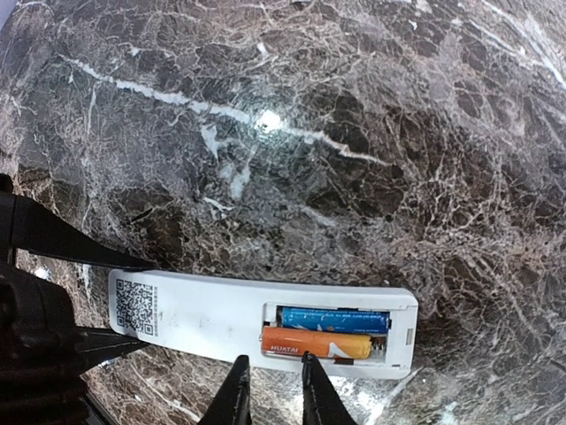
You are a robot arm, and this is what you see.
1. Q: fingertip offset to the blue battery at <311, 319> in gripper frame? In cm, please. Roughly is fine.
1 to the right; 0 up; 2 forward
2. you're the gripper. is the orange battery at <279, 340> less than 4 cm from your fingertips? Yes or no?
yes
